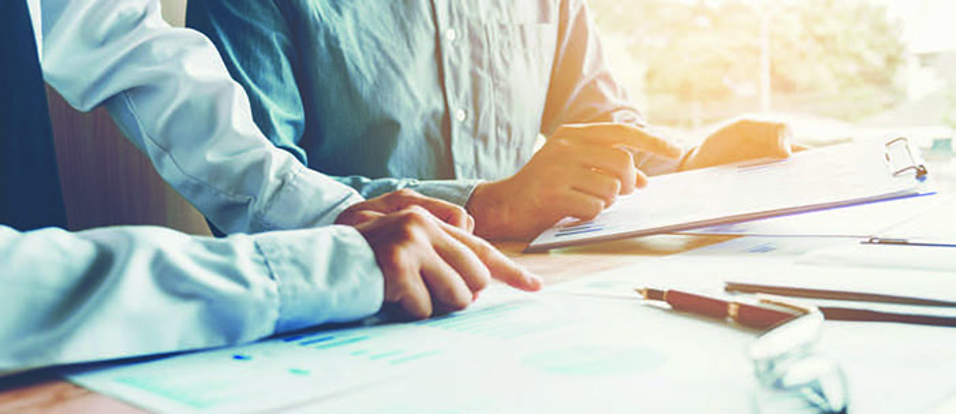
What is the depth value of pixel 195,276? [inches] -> Pixel 195,276 is at a depth of 23.9 inches.
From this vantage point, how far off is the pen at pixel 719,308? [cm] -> The distance between the lens and the pen at pixel 719,308 is 63.9 centimetres.
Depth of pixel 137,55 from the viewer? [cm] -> Pixel 137,55 is at a depth of 95.4 centimetres.
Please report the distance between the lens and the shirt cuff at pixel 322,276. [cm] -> The depth of the shirt cuff at pixel 322,276 is 64.1 centimetres.
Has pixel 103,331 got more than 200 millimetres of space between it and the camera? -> yes
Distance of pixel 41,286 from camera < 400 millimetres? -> no
